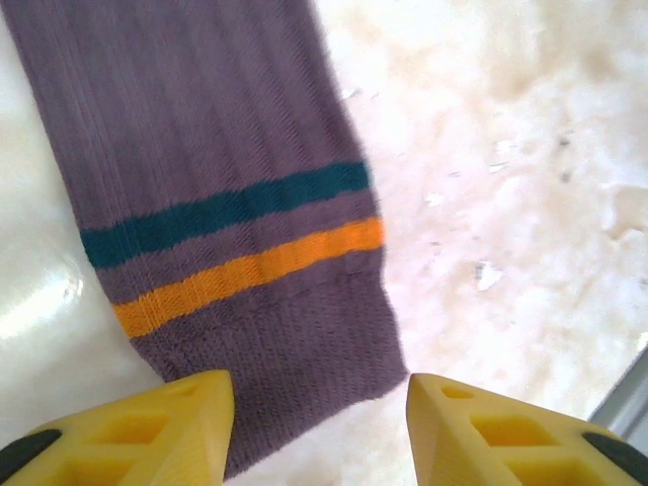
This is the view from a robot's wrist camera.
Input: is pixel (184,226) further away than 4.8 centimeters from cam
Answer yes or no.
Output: Yes
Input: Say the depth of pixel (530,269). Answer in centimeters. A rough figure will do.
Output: Approximately 18 centimeters
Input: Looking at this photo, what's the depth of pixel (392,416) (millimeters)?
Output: Approximately 150 millimeters
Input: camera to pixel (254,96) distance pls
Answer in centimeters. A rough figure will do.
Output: Approximately 13 centimeters
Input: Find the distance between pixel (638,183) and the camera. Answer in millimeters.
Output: Approximately 219 millimeters
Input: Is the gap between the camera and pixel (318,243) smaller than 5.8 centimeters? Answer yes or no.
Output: No
